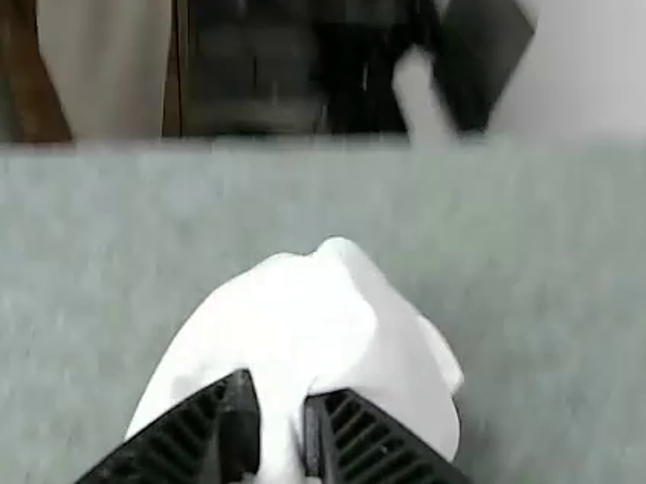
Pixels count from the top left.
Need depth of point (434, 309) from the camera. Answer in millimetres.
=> Looks like 421 millimetres.
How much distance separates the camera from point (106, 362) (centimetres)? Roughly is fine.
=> Looks like 39 centimetres.
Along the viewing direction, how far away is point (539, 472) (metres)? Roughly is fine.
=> The camera is 0.37 metres from point (539, 472).
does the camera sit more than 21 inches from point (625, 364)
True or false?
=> False.
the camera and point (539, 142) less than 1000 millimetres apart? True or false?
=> True.
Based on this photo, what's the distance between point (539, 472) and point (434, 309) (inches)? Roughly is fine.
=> Estimated: 4 inches.
